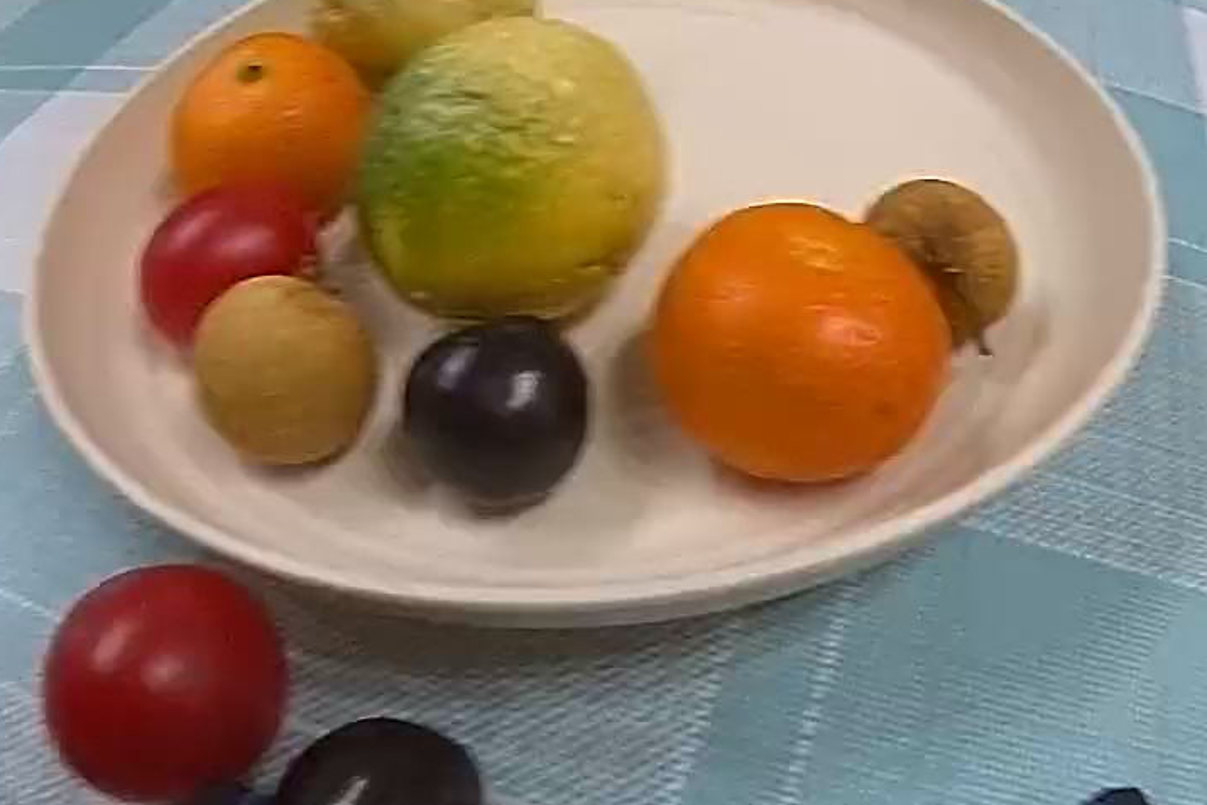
- If the robot finishes with the large green-yellow citrus at pixel (511, 169) and moves on to the tan round fruit at pixel (286, 372), is its sideways motion in the image to the right or left?
= left
- If the hand sits mid-frame, which side of it, right or left, has less room to spare because of the red round tomato at pixel (168, 680)?
= left
- So that the arms' paths don't cross, which object should the right-hand arm in the image handle, the tan round fruit at pixel (286, 372) or the dark purple plum at pixel (497, 415)?
= the dark purple plum
- Suppose a tracker confused the two and placed the red round tomato at pixel (168, 680) at the large green-yellow citrus at pixel (511, 169)'s location. In the image, is its error toward the left or right?
= right
- With a dark bar growing down from the image's top, would the red round tomato at pixel (168, 680) stay uncovered longer than the tan round fruit at pixel (286, 372)?
= yes
- If x were measured rightward from the left edge, which of the small brown fruit at pixel (950, 249) and the image centre would have the higher x, the object or the centre?
= the object
